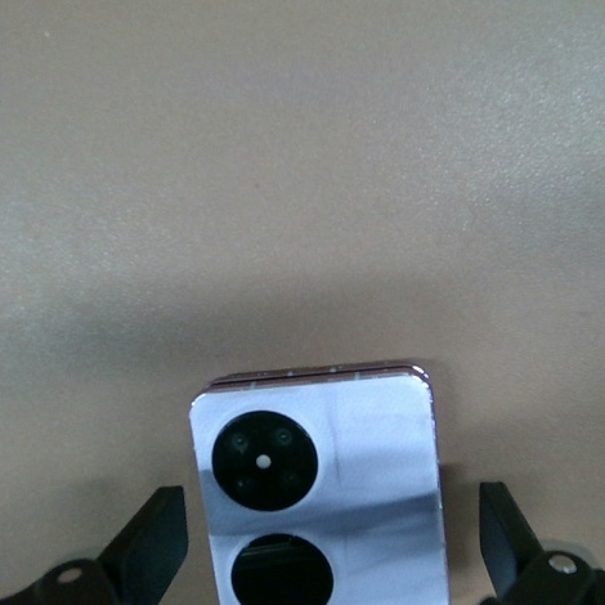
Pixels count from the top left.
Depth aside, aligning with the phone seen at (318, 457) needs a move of 3 millimetres to the left and 18 millimetres up.
